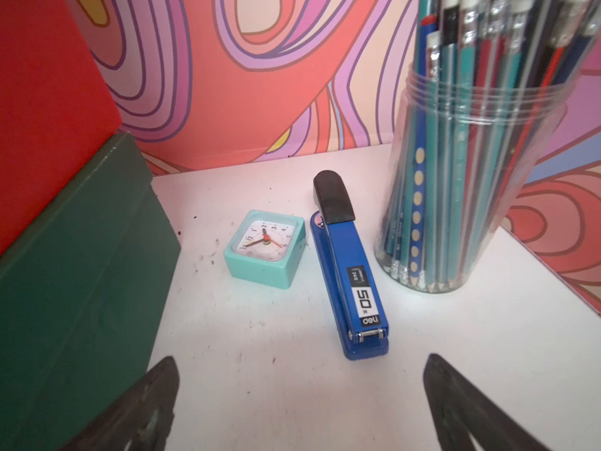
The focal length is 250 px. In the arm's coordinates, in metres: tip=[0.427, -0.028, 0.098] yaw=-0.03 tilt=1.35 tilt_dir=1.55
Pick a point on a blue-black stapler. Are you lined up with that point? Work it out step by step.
Blue-black stapler: pixel (361, 320)
Where the gripper would land, going straight down: (310, 437)
Error right in the image ≈ 0.036 m
Error up in the image ≈ 0.050 m
Image right, in the arm's axes = (cos(yaw), sin(yaw)) = (cos(-0.03), sin(-0.03)) = (1.000, -0.030)
Image up, in the arm's axes = (-sin(yaw), cos(yaw)) = (0.030, 1.000)
Move = error right × image right + error up × image up = 0.036 × (1.000, -0.030) + 0.050 × (0.030, 1.000) = (0.037, 0.049) m
New position = tip + move = (0.427, -0.028) + (0.037, 0.049) = (0.464, 0.021) m
Length of the move = √(0.037² + 0.049²) = 0.061 m
Lined up (within 0.02 m)? 0.061 ≥ 0.02, so no
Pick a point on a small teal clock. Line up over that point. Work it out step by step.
Small teal clock: pixel (263, 251)
Where the gripper would land, going straight down: (310, 437)
Error right in the image ≈ -0.038 m
Error up in the image ≈ 0.116 m
Image right, in the arm's axes = (cos(yaw), sin(yaw)) = (cos(-0.03), sin(-0.03)) = (1.000, -0.030)
Image up, in the arm's axes = (-sin(yaw), cos(yaw)) = (0.030, 1.000)
Move = error right × image right + error up × image up = -0.038 × (1.000, -0.030) + 0.116 × (0.030, 1.000) = (-0.035, 0.117) m
New position = tip + move = (0.427, -0.028) + (-0.035, 0.117) = (0.392, 0.089) m
Length of the move = √((-0.035)² + 0.117²) = 0.122 m
Lined up before the move (within 0.02 m)? 0.122 ≥ 0.02, so no
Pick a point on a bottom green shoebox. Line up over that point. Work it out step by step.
Bottom green shoebox: pixel (58, 317)
Where the gripper would land, going straight down: (310, 437)
Error right in the image ≈ -0.110 m
Error up in the image ≈ 0.020 m
Image right, in the arm's axes = (cos(yaw), sin(yaw)) = (cos(-0.03), sin(-0.03)) = (1.000, -0.030)
Image up, in the arm's axes = (-sin(yaw), cos(yaw)) = (0.030, 1.000)
Move = error right × image right + error up × image up = -0.110 × (1.000, -0.030) + 0.020 × (0.030, 1.000) = (-0.109, 0.023) m
New position = tip + move = (0.427, -0.028) + (-0.109, 0.023) = (0.318, -0.005) m
Length of the move = √((-0.109)² + 0.023²) = 0.111 m
Lined up before the move (within 0.02 m)? 0.111 ≥ 0.02, so no
